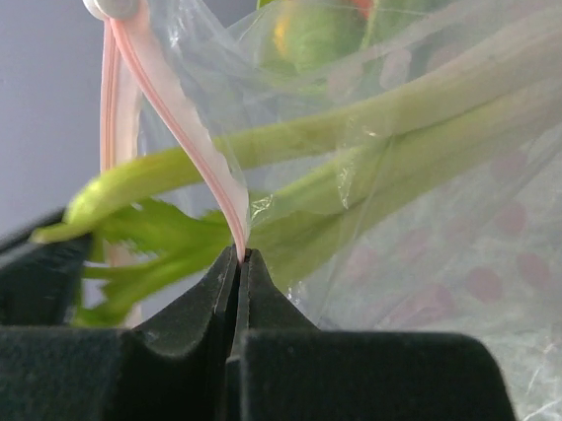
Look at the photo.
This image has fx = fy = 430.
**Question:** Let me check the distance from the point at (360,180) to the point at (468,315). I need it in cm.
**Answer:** 26.9 cm

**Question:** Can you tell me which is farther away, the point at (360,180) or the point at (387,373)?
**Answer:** the point at (360,180)

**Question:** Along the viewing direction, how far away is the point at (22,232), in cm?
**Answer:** 15.4 cm

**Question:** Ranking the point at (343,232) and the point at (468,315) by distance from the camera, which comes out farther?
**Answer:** the point at (468,315)

